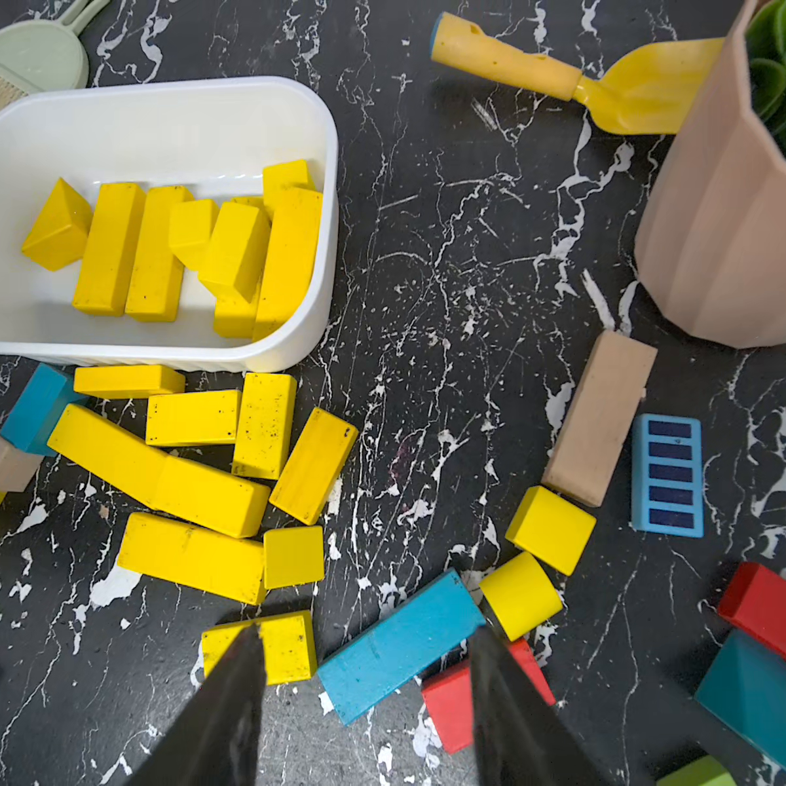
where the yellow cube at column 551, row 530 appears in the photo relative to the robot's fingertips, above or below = above
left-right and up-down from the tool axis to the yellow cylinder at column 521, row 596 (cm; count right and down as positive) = +7.4, +9.0
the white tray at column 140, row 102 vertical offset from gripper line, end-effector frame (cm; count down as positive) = -12.0
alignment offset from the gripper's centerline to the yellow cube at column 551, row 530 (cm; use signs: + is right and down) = +8.9, +6.5
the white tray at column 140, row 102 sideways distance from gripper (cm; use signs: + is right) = -14.6
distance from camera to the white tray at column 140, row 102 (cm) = 27.8
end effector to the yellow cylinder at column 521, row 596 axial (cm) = 9.2
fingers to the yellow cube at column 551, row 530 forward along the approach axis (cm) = 10.7
